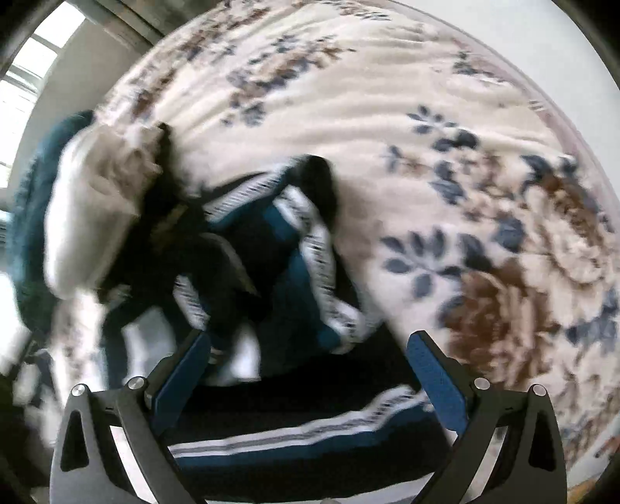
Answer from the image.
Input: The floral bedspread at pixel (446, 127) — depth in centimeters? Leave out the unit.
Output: 22
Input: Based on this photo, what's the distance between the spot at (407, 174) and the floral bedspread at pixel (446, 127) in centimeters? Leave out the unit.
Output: 9
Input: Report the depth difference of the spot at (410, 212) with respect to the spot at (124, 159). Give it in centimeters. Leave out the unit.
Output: -4
